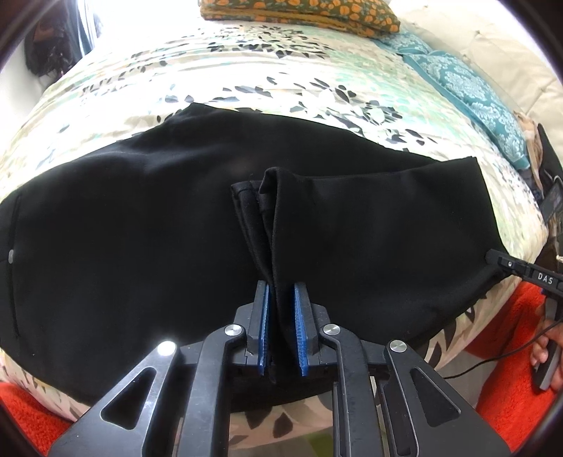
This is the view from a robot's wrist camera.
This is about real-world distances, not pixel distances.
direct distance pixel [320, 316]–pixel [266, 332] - 2.4 cm
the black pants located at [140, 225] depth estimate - 12.5 cm
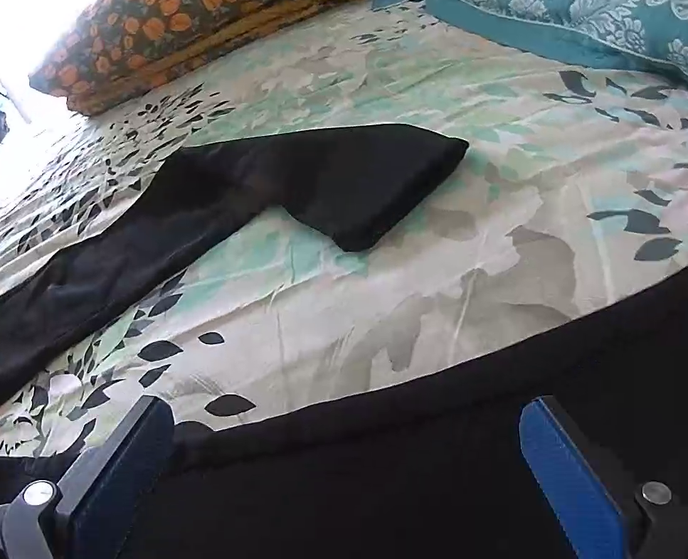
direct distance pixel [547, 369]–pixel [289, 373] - 13.7 cm
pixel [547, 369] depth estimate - 18.4 cm
